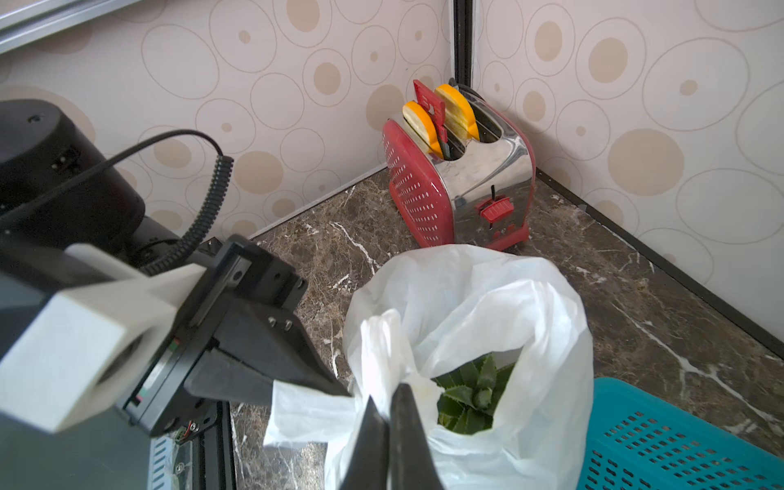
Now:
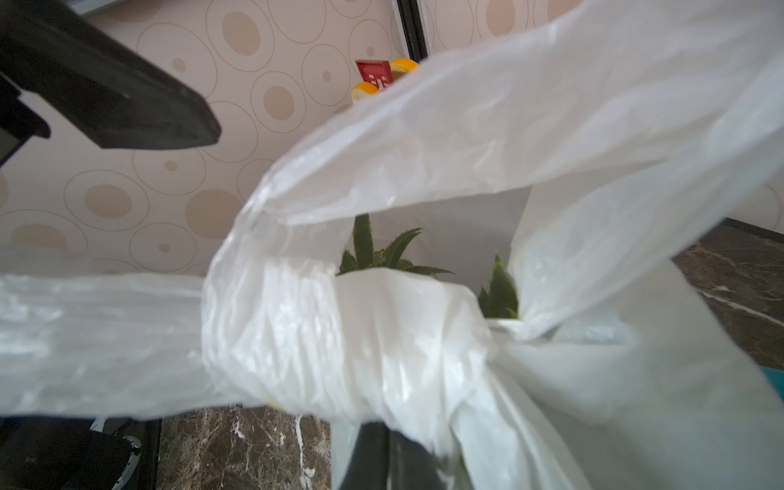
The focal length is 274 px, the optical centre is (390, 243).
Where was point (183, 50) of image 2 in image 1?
[250, 23]
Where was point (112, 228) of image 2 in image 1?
[173, 176]
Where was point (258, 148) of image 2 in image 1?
[302, 118]
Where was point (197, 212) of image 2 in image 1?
[244, 169]
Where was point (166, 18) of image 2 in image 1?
out of view
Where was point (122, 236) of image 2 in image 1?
[180, 183]
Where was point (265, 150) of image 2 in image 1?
[308, 121]
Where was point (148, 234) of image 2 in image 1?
[201, 184]
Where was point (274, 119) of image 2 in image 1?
[320, 93]
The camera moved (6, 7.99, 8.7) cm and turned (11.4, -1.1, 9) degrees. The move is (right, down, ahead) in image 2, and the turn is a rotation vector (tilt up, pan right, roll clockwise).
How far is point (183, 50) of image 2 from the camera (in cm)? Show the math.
Same point in image 1: (250, 23)
Lens distortion: small, but non-square pixels can throw off triangulation
Estimated depth: about 44.3 cm
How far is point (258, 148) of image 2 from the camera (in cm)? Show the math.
Same point in image 1: (302, 118)
Lens distortion: small, but non-square pixels can throw off triangulation
Estimated depth: about 55.6 cm
